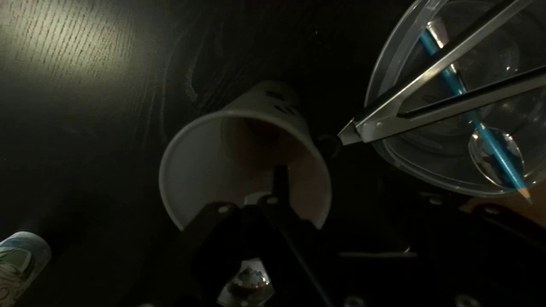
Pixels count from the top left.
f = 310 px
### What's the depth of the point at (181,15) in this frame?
30.2 centimeters

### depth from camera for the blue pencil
26.7 centimeters

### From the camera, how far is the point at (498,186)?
27.0 centimeters

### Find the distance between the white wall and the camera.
This photo doesn't show any white wall.

